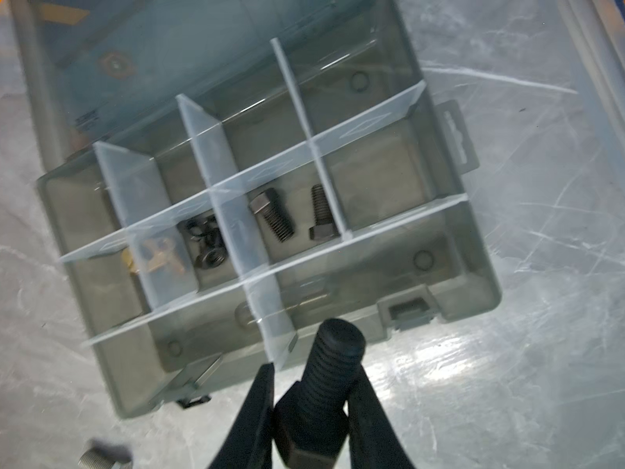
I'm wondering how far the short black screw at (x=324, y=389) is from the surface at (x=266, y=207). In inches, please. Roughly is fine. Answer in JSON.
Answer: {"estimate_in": 6}
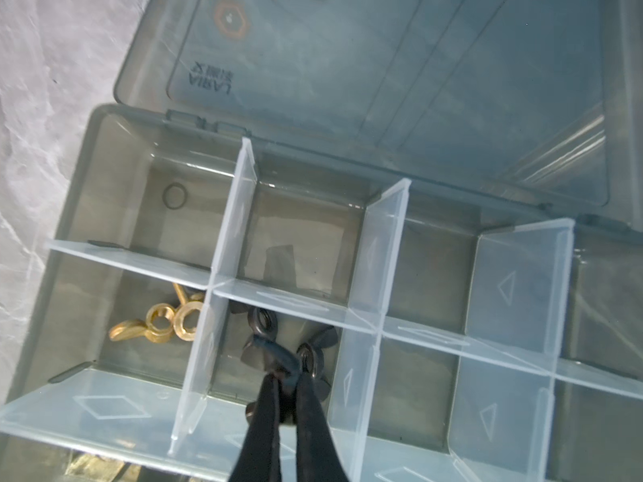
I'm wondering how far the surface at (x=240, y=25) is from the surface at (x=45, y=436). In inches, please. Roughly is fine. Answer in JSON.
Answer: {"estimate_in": 9}
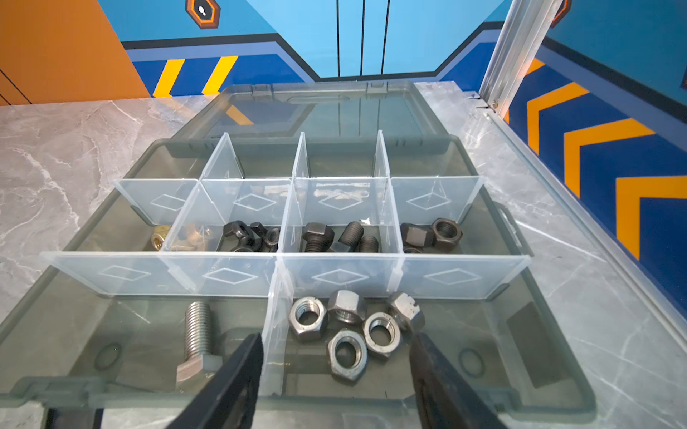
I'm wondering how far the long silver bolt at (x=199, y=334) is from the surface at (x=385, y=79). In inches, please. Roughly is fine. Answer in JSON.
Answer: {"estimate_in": 16}
